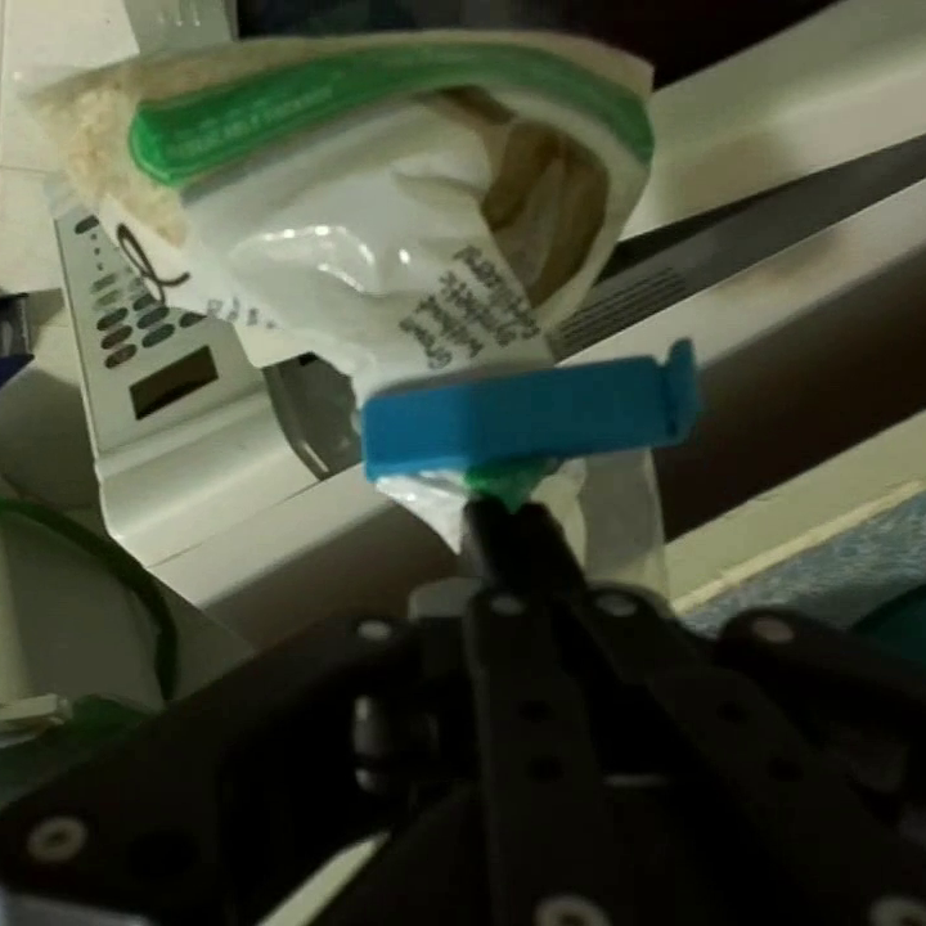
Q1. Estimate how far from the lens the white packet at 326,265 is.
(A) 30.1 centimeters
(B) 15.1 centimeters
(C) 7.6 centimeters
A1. B

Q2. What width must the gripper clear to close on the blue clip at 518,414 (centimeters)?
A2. 1.5 centimeters

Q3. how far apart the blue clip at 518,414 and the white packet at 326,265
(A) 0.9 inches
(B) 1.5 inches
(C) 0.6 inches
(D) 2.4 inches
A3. B

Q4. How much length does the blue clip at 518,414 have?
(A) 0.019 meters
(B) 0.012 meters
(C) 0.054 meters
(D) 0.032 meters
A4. C

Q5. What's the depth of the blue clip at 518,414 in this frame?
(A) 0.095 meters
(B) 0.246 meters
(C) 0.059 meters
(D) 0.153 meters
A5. D

